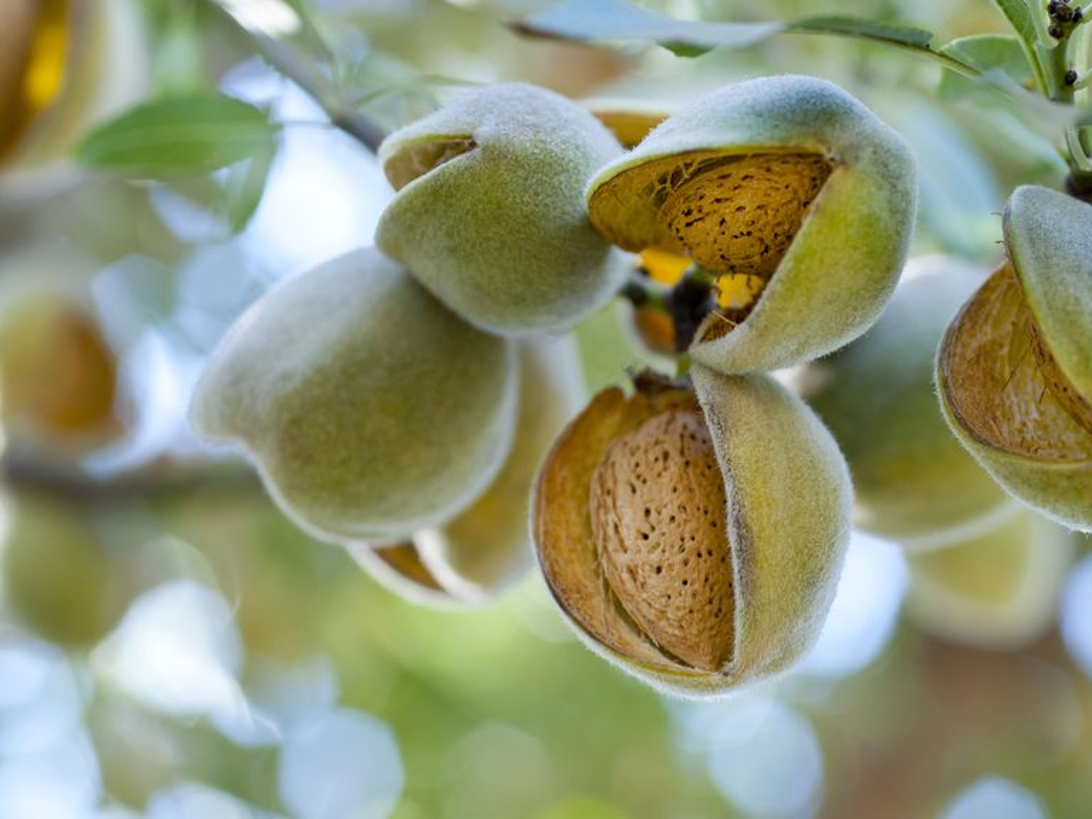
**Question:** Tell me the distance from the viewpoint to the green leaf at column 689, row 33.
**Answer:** Estimated at 0.255 m.

